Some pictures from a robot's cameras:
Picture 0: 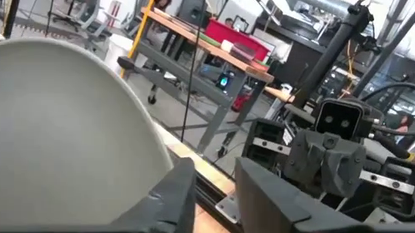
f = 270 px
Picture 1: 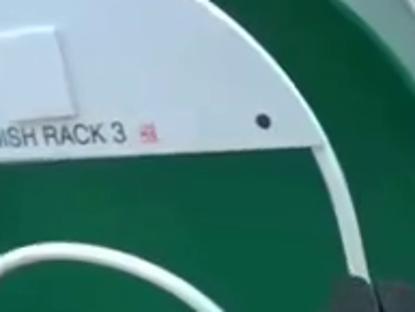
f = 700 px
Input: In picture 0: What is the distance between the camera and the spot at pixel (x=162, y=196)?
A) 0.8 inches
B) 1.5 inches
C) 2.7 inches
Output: C
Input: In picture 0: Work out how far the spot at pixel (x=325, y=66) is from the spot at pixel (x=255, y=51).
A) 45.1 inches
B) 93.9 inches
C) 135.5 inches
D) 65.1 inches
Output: D
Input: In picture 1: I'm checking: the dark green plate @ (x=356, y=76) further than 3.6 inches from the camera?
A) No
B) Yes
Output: B
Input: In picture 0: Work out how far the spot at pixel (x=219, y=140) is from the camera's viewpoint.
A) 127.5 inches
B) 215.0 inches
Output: A
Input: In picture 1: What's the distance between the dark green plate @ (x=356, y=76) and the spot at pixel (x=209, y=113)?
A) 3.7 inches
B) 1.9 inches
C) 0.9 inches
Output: B
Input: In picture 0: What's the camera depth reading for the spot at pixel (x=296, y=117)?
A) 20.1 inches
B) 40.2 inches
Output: B
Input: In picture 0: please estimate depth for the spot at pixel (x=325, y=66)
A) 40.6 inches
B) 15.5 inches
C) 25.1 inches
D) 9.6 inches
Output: A
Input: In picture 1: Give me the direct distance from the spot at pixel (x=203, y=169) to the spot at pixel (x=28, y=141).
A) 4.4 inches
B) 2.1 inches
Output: B
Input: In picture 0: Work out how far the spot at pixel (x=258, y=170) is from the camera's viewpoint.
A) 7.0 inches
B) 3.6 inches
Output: B
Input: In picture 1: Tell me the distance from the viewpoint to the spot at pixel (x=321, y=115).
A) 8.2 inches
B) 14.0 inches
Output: A
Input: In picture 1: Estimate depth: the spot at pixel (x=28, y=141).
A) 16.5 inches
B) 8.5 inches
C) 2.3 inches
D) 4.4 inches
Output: B
